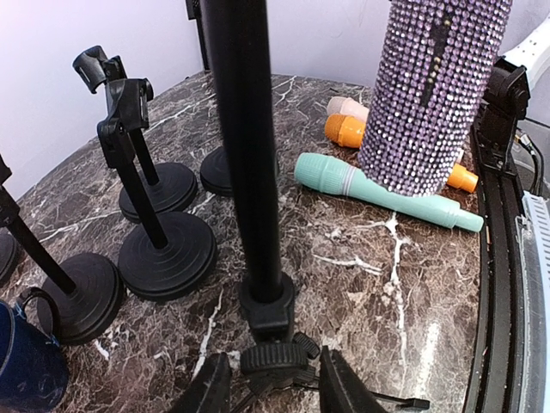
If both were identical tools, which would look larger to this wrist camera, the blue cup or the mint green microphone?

the blue cup

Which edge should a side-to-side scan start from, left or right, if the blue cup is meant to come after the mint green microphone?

right

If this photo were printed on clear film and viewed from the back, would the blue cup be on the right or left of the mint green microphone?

right

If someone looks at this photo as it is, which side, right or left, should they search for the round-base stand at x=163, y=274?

left

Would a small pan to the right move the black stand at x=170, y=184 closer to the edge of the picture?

yes

